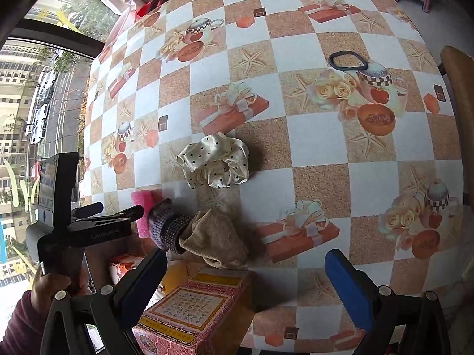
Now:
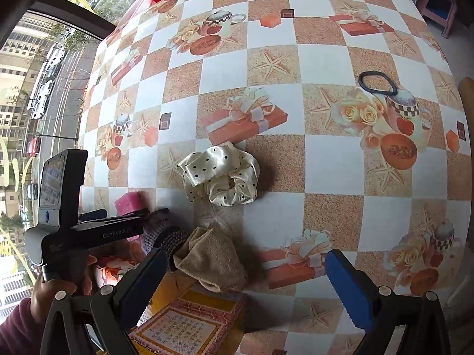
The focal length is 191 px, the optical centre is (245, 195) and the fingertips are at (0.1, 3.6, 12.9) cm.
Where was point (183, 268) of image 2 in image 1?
[187, 247]
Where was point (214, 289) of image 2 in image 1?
[217, 264]
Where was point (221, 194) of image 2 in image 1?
[217, 177]
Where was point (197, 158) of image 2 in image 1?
[193, 148]
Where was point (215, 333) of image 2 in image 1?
[222, 304]
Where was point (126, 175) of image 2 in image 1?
[133, 177]
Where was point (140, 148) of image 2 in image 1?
[143, 150]
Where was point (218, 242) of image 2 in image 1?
[216, 220]
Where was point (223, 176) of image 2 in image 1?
[218, 161]
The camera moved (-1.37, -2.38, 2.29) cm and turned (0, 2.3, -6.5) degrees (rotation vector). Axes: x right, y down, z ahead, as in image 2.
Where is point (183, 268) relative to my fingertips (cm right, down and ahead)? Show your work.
Same point in image 1: (187, 247)
Lens distortion: too large to triangulate
Depth ≈ 16.8 cm
Right of the camera ≈ -6.0 cm
Down from the camera ≈ 7.1 cm
Offset = (right, down, depth) - fingertips = (-6.0, 7.1, 16.8) - (0.1, 3.6, 12.9) = (-6.1, 3.5, 3.9) cm
Is that point where the fingertips would close? no
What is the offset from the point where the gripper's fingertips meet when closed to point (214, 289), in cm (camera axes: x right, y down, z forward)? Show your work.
Same point in image 1: (217, 264)
Lens distortion: too large to triangulate
Depth ≈ 17.4 cm
Right of the camera ≈ -3.0 cm
Down from the camera ≈ 9.5 cm
Offset = (right, down, depth) - fingertips = (-3.0, 9.5, 17.4) - (0.1, 3.6, 12.9) = (-3.1, 5.9, 4.5) cm
Is that point where the fingertips would close? no
